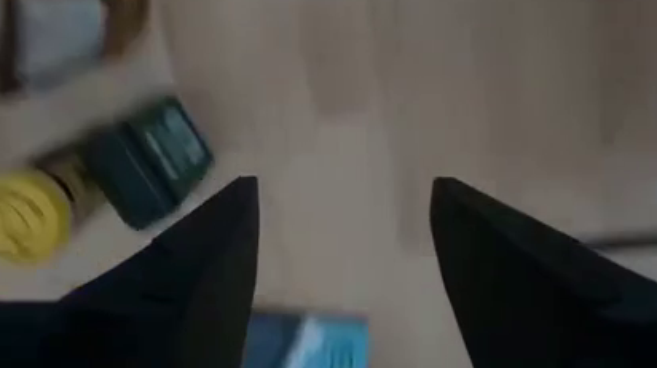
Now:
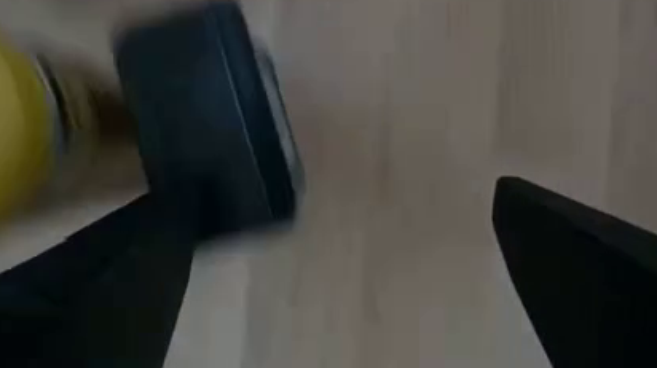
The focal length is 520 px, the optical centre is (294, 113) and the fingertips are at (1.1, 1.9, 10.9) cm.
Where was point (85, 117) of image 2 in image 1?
[78, 186]
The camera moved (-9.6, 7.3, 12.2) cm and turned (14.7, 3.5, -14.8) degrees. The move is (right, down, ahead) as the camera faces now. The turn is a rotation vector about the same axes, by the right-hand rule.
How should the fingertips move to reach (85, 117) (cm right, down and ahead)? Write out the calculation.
Same point in image 1: (78, 186)
Lens distortion: small
With the camera's turn undone = (78, 186) rotated by (-14.7, -3.5, 14.8) degrees = (-5, 264)
Disparity in y = 264 - 117 = 147 px
Pixels from centre = 264 - 113 = 151 px
Depth = (focal length · move down - pixels from centre · move ahead) / disparity = (520 · 7.3 - 151 · 12.2) / 147 = (3796 - 1842.2) / 147 = 1953.8 / 147 = 13.3 cm
Right of the camera = (x - centre x) · depth / focal length = (85 - 294) · 13.3 / 520 = -5.3 cm
Down from the camera = (y - centre y) · depth / focal length = (117 - 113) · 13.3 / 520 = 0.1 cm
Offset = (right, down, depth) - fingertips = (-5.3, 0.1, 13.3) - (1.1, 1.9, 10.9) = (-6.4, -1.8, 2.4) cm
Between the fingers? no
